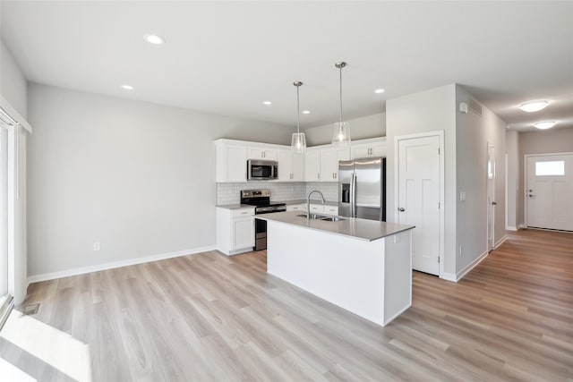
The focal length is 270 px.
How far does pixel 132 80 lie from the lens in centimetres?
352

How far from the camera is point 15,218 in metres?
2.98

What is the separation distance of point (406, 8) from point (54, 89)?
4458 millimetres

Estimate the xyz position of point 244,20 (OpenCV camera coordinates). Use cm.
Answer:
(-34, -138, 221)

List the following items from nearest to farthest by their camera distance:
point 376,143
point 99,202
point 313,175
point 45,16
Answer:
point 45,16, point 99,202, point 376,143, point 313,175

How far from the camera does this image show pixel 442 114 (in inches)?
147

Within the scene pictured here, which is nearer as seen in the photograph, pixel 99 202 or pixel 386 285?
pixel 386 285

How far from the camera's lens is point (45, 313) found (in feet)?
9.24

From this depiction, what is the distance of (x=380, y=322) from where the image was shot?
2.59 m

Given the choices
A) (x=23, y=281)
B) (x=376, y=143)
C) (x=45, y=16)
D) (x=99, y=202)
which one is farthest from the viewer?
(x=376, y=143)

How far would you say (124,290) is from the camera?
342 cm

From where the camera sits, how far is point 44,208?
12.3 feet

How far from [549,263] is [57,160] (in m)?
7.68

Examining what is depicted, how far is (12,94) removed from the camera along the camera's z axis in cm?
284

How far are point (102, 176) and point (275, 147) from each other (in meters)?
3.15

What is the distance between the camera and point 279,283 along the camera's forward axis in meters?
3.64

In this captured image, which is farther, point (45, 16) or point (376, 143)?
point (376, 143)

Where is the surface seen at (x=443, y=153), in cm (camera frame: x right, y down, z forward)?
(215, -51, 373)

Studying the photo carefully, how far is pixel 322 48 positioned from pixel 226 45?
930 mm

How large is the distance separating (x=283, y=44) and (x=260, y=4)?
0.61 m

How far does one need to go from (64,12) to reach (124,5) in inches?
20.7

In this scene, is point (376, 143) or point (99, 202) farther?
point (376, 143)

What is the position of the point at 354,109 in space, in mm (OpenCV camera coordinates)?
(1242, -1497, 5016)
